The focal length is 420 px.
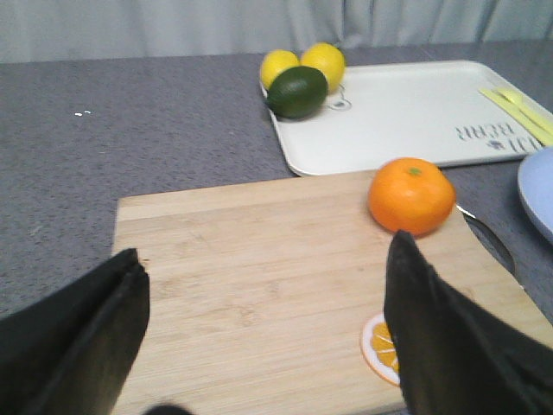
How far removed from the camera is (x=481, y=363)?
0.245ft

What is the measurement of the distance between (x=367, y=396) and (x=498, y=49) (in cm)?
74.1

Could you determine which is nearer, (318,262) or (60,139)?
(318,262)

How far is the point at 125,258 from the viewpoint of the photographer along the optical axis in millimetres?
99

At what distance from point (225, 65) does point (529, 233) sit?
50.0cm

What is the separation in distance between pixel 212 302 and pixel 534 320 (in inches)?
9.62

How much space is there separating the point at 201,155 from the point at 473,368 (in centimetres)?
44.7

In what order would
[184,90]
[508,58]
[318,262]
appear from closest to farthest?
[318,262] < [184,90] < [508,58]

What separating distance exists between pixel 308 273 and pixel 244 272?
5.4cm

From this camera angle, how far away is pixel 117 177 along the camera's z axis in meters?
0.463

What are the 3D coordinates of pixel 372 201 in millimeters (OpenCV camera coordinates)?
(87, 12, 386)

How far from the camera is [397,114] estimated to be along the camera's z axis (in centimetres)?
58.3

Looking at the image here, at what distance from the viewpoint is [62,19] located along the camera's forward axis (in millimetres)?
645

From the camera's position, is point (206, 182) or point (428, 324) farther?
point (206, 182)

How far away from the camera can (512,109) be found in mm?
599

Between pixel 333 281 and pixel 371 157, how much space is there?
0.669 feet

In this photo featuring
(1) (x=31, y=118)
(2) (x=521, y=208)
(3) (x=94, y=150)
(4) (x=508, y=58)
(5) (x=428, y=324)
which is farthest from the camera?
(4) (x=508, y=58)

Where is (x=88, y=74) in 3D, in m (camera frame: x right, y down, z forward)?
(-0.288, -0.173, 0.652)

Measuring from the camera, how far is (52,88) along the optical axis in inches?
24.16

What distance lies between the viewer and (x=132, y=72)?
665mm

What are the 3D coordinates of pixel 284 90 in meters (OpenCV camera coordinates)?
(0.009, -0.122, 0.529)

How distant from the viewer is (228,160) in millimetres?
494

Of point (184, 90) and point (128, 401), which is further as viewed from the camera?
point (184, 90)
